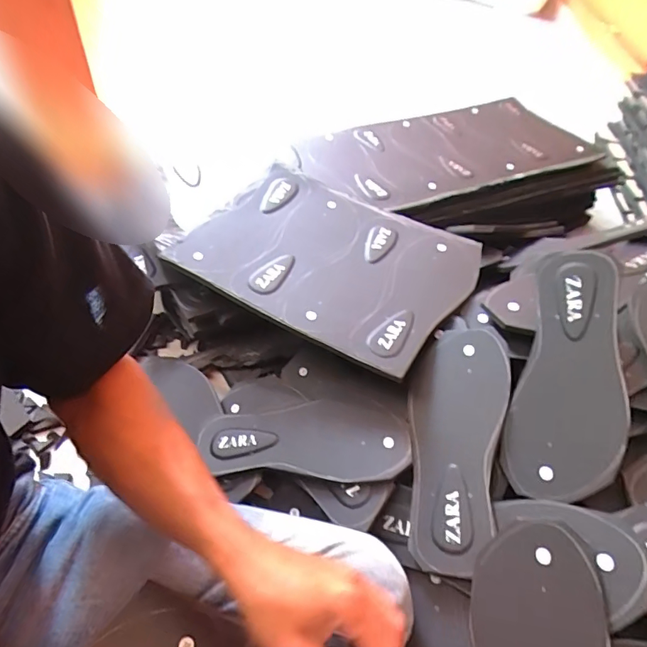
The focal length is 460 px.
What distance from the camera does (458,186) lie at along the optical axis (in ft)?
2.42

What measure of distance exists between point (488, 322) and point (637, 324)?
0.472ft

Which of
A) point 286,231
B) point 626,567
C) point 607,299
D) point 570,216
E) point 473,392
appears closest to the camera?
point 626,567

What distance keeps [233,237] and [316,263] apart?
0.416 ft

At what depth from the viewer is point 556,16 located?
5.235 ft

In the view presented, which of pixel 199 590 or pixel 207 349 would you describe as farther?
pixel 207 349

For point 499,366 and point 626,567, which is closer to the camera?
point 626,567

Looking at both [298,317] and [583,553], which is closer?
[583,553]

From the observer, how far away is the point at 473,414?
19.04 inches

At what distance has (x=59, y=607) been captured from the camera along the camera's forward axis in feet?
1.17

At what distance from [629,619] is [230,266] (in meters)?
0.53

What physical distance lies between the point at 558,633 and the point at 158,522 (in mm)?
326

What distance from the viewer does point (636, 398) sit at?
0.45 meters

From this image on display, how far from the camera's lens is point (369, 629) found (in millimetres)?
291

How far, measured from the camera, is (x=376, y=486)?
47.4 cm

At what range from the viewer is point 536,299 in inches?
19.55

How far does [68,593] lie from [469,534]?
0.34m

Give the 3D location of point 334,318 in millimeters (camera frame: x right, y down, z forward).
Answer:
(13, -6, 537)

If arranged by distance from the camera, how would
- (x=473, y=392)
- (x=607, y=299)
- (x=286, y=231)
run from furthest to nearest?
(x=286, y=231), (x=473, y=392), (x=607, y=299)

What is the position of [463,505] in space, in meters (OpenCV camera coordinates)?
(0.135, 0.176, 0.443)

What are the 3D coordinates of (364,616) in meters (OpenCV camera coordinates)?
(0.026, 0.187, 0.292)

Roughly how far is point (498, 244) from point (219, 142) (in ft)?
1.46

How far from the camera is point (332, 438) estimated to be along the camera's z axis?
51.9 cm
